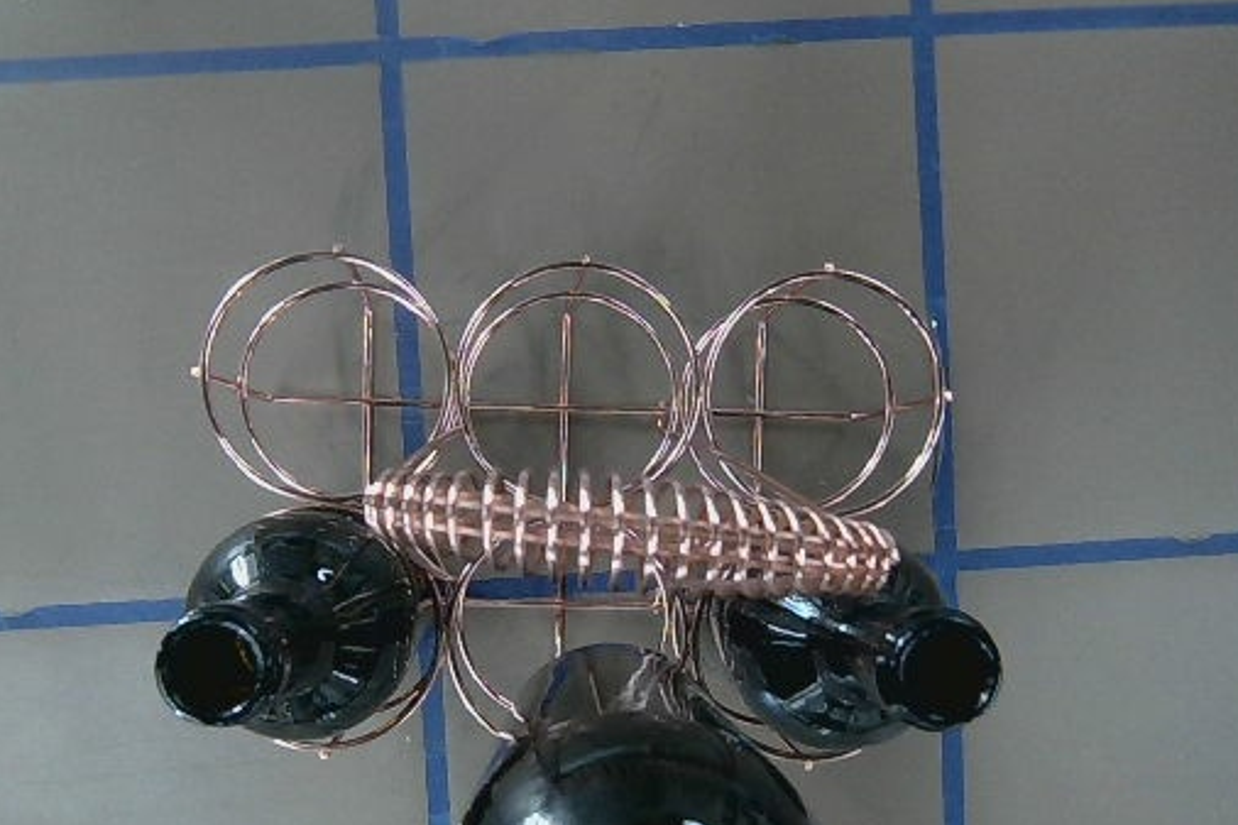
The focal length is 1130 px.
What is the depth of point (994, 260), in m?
0.507
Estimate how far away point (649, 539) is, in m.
0.187
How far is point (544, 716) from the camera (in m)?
0.242
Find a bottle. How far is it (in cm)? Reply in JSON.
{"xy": [287, 647], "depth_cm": 27.4}
